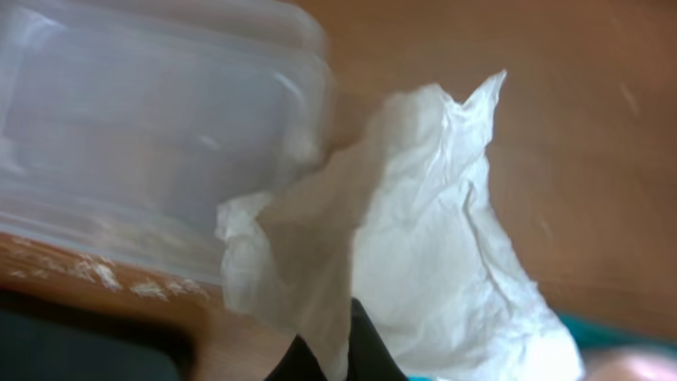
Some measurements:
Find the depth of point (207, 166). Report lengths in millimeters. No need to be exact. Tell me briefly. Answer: The depth is 325 millimeters.
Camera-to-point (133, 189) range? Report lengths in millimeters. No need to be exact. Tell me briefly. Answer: That's 326 millimeters.
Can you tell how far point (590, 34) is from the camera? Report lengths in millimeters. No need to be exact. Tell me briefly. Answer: It's 316 millimeters away.
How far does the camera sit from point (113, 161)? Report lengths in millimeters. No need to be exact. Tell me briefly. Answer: Looks like 327 millimeters.
